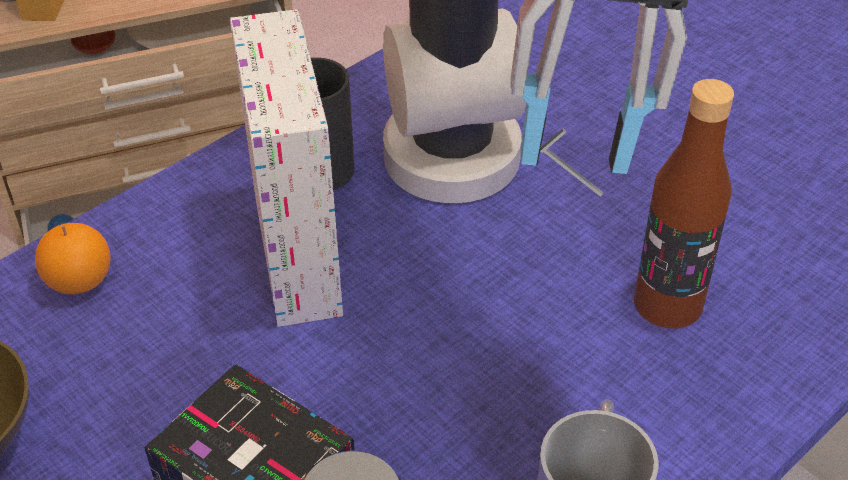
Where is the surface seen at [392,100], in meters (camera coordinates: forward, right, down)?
(1.112, -0.030, -0.131)

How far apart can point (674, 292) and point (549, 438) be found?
23.5 cm

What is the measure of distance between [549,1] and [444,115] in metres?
0.370

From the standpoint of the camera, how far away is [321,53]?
9.054 feet

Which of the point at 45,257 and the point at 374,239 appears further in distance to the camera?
the point at 374,239

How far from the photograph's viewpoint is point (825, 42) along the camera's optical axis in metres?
1.298

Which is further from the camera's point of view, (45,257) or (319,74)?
(319,74)

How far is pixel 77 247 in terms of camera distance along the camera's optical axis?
1003mm

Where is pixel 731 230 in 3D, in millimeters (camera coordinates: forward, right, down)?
(1092, 284, -9)

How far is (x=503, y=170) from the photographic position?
1111mm

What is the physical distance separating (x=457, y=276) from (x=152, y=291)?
10.60 inches

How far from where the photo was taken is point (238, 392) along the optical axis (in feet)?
2.802

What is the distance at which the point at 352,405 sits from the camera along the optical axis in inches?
37.50

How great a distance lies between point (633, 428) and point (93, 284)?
0.488 metres

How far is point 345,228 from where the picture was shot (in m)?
1.096

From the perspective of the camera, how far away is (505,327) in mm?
1010

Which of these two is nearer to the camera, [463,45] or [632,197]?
[463,45]
